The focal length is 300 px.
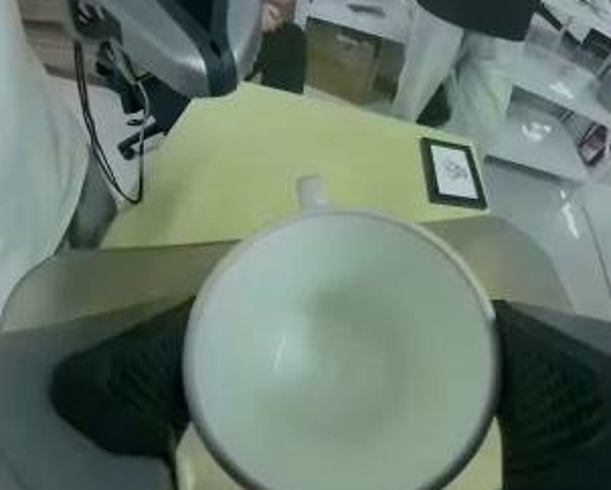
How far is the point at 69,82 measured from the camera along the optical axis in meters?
1.499

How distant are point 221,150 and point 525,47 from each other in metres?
1.828

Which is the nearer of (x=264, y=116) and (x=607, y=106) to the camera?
(x=264, y=116)

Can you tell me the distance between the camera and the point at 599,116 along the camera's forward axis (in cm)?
108.9

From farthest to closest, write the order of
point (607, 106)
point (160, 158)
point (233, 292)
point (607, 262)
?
point (607, 262), point (607, 106), point (160, 158), point (233, 292)

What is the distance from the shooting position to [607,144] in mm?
1375

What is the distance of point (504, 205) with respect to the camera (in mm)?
1621

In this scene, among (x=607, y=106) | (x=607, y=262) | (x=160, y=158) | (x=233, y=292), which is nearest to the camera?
(x=233, y=292)

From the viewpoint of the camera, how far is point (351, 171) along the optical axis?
1.747 ft

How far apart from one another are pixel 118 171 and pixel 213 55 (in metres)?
1.549

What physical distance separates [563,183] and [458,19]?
6.022 ft

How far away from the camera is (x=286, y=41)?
3.336ft

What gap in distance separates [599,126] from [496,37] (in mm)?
1734

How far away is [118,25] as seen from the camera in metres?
0.105

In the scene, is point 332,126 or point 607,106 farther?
point 607,106

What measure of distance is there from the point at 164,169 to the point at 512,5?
999mm

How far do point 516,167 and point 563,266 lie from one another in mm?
731

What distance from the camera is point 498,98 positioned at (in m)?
0.830

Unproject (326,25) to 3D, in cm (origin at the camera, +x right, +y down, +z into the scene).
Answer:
(7.4, -96.1, 110.4)

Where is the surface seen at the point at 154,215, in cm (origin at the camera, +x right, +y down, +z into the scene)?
(-23.3, -3.6, 45.8)

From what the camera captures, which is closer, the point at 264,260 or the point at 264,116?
the point at 264,260

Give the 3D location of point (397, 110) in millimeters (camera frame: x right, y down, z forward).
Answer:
(346, -496, 1022)

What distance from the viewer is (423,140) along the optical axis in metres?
0.568
